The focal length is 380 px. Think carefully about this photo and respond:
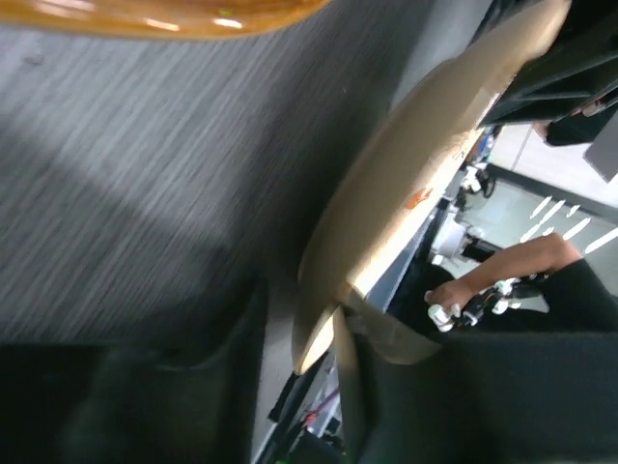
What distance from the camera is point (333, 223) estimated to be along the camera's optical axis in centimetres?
13.5

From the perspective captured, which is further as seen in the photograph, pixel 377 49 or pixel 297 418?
pixel 297 418

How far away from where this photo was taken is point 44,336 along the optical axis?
7.1 centimetres

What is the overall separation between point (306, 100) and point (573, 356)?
0.351ft

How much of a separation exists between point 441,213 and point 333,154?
0.800 metres

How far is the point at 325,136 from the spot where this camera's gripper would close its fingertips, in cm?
5.8

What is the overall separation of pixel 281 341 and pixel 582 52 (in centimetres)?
21.1

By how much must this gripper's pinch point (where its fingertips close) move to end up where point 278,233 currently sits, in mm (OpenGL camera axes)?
(-9, 18, -1)

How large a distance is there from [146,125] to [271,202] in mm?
65

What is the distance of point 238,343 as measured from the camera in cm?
8.3

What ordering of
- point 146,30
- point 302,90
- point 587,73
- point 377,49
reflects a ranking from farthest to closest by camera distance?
point 587,73
point 377,49
point 302,90
point 146,30

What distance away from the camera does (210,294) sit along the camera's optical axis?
121mm

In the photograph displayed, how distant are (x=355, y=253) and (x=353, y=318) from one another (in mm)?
27

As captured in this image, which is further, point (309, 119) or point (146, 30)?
point (309, 119)

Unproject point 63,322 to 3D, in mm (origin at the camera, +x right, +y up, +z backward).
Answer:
(-48, -17, -73)

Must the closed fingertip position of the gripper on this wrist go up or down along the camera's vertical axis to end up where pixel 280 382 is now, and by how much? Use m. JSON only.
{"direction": "down", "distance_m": 0.082}

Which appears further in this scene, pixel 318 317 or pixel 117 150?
pixel 318 317

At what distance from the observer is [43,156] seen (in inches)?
2.22

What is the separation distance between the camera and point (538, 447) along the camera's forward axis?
0.098 feet

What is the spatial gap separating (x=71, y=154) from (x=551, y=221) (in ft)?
12.669

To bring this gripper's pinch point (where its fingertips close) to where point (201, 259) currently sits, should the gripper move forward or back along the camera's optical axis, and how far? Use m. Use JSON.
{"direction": "back", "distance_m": 0.042}

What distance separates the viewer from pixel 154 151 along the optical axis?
7.5 centimetres

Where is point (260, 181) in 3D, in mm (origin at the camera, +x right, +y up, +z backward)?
(-15, 16, -118)

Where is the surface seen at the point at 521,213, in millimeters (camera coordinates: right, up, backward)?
(1880, 186, -3339)

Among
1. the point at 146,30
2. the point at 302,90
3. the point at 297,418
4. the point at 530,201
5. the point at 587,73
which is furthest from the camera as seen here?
the point at 530,201

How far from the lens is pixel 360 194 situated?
0.420 ft

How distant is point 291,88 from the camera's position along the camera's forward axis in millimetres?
111
